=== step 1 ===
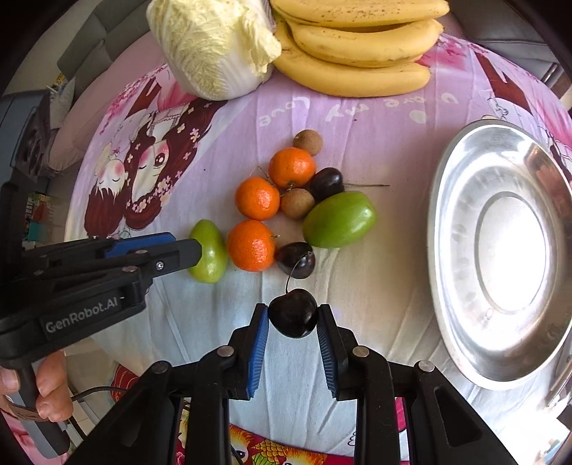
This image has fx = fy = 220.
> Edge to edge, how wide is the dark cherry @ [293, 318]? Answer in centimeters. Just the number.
2.7
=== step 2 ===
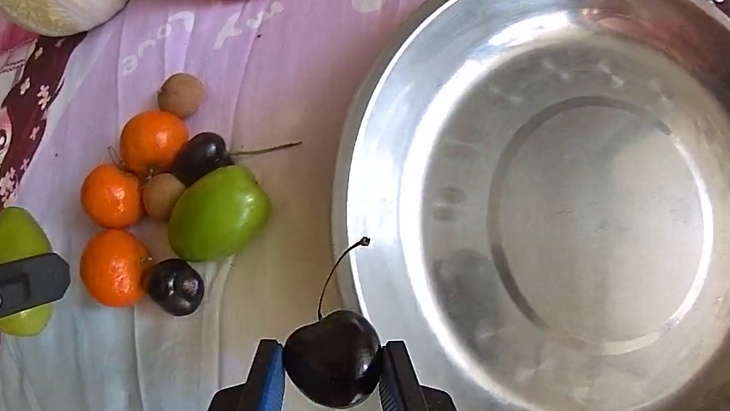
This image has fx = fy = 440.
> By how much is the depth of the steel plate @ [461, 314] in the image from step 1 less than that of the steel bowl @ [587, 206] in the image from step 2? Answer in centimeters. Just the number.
3.2
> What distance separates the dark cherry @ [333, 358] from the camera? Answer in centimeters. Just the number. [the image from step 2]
11.5
